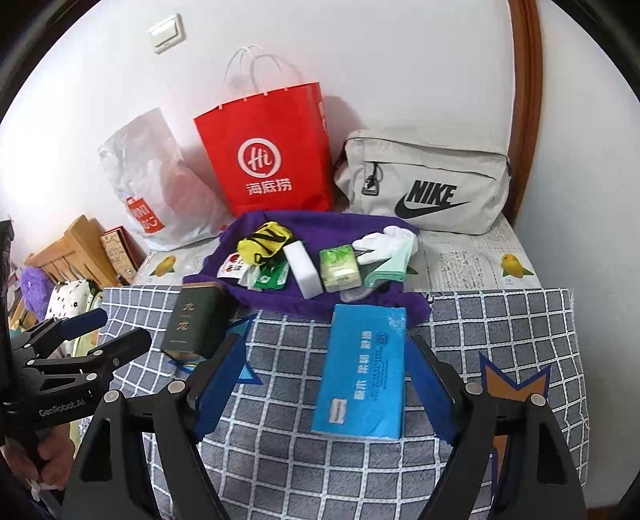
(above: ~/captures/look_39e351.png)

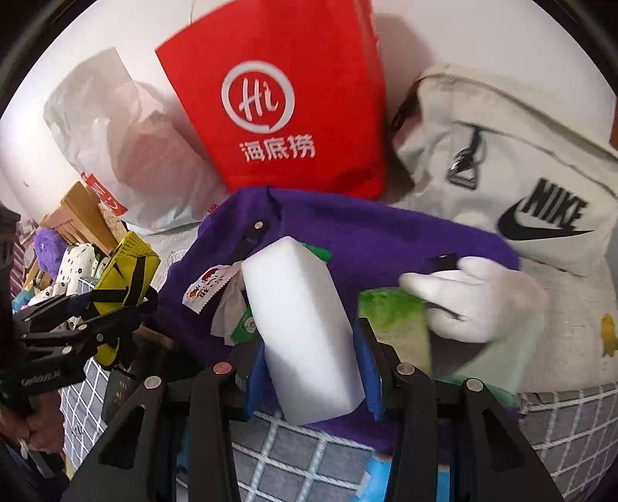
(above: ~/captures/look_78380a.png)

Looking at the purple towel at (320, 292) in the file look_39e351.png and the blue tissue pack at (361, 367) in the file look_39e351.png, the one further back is the purple towel.
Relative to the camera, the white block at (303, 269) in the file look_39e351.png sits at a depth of 35.0 centimetres.
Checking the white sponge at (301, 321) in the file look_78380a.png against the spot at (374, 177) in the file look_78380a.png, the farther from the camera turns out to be the spot at (374, 177) in the file look_78380a.png.
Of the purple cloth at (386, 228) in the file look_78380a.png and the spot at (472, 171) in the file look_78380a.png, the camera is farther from the purple cloth at (386, 228) in the file look_78380a.png.
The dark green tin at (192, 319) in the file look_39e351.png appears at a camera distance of 30.8 centimetres.
